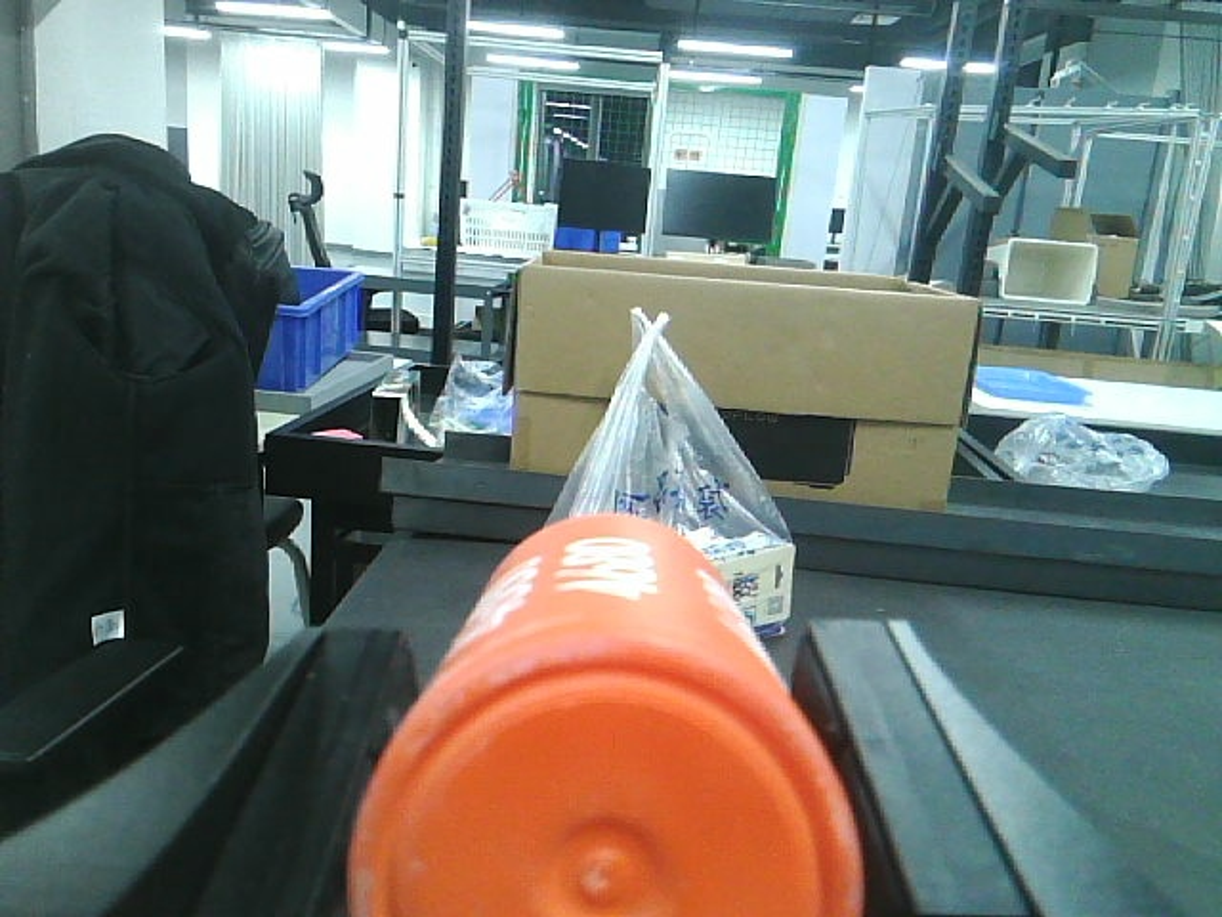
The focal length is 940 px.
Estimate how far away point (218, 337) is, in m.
1.017
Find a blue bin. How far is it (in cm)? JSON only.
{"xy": [316, 333], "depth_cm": 152.1}
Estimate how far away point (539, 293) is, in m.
0.913
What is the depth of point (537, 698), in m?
0.080
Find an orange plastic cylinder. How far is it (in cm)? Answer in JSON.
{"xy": [604, 755], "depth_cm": 7.9}
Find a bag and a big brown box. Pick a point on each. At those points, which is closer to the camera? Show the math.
Bag: at (663, 459), depth ≈ 76.2 cm
Big brown box: at (837, 373), depth ≈ 93.8 cm
Comparison: 76.2 < 93.8
Closer to the camera: bag
